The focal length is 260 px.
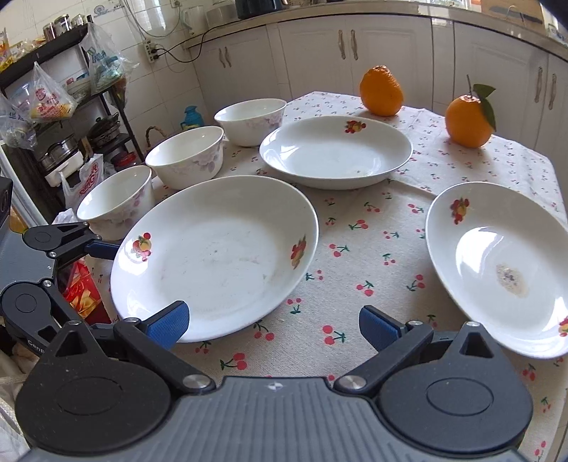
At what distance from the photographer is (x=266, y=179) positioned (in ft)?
0.826

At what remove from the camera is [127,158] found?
1.305 metres

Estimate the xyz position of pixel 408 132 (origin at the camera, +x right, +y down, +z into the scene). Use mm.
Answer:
(211, -178, 356)

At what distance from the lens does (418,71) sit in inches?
29.98

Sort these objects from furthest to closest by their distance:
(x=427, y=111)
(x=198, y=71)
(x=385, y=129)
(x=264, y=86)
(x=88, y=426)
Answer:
(x=198, y=71), (x=264, y=86), (x=427, y=111), (x=385, y=129), (x=88, y=426)

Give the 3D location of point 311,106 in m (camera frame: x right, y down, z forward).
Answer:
(0.073, -0.281, 0.489)

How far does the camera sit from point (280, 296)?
16.0 cm

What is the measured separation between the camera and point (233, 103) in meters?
1.605

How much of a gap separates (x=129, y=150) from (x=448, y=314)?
1.757 m

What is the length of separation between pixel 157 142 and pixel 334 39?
1.263 m

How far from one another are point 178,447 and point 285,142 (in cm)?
35.1

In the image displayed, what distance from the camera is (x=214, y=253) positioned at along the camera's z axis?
9.18 inches

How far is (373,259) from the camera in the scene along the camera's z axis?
205 mm

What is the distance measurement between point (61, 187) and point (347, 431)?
1.479 m

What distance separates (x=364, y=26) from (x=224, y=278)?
3.729 ft

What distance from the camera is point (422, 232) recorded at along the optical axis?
0.216 m

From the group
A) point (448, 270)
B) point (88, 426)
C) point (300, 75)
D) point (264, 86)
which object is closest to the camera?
point (88, 426)

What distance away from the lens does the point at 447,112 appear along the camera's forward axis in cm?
30.9

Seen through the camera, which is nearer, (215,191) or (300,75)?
(215,191)

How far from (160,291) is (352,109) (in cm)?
46.0

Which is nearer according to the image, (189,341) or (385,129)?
(189,341)

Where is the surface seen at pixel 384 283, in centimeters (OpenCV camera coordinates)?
(8.3, 3.0, 18.8)
